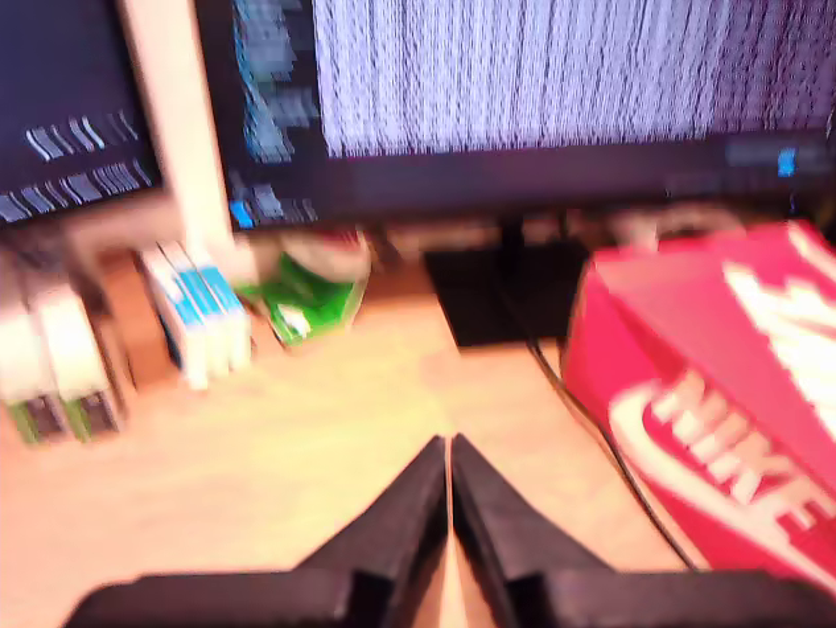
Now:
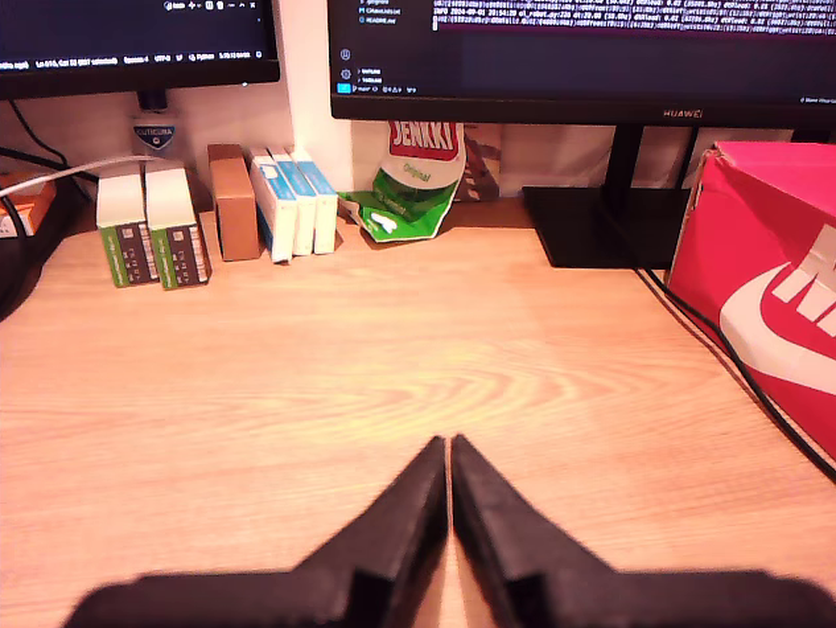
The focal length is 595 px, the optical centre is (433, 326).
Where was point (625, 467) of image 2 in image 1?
hidden
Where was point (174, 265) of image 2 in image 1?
[92, 424]
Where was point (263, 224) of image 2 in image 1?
[172, 343]
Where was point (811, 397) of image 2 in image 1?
[686, 506]
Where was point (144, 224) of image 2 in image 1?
[55, 393]
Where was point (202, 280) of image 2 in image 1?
[121, 430]
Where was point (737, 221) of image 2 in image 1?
[618, 341]
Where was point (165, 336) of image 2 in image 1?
[98, 512]
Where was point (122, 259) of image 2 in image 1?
[34, 426]
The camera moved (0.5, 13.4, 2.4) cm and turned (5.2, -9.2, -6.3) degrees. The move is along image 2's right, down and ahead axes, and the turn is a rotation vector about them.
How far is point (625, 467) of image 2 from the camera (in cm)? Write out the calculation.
Match in image 1: hidden, so can't triangulate
Depth ~ 30.8 cm
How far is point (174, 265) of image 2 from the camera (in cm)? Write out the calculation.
Match in image 1: (92, 424)
Lens distortion: small
Without the rotation = (92, 424) rotated by (-5.2, 9.2, 6.3) degrees = (194, 440)
Disparity in y = 440 - 265 = 175 px
Pixels from centre = 440 - 326 = 114 px
Depth = (focal length * move down - pixels from centre * move ahead) / disparity = (595 * 13.4 - 114 * 2.4) / 175 = (7973 - 273.6) / 175 = 7699.4 / 175 = 44.0 cm
